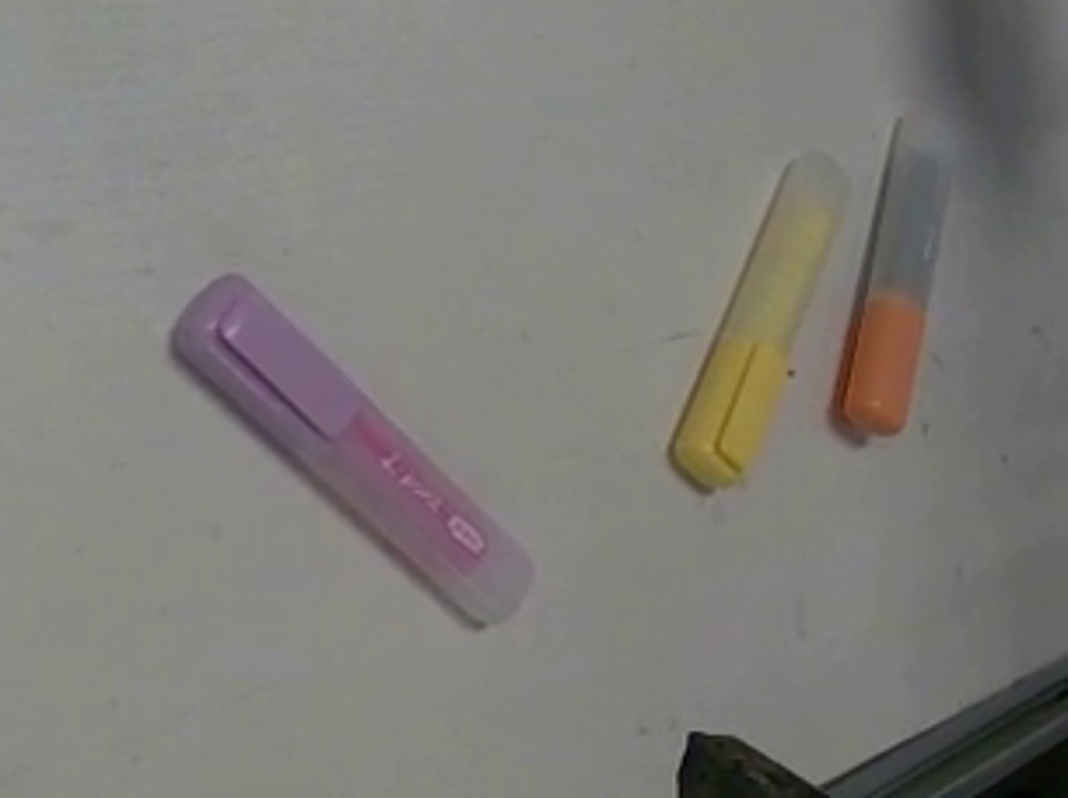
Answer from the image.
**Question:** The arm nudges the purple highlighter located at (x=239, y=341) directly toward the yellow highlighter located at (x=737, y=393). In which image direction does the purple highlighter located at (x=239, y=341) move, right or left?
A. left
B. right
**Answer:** B

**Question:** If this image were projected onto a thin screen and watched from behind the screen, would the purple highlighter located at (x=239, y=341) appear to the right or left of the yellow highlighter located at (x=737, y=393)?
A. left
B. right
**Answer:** B

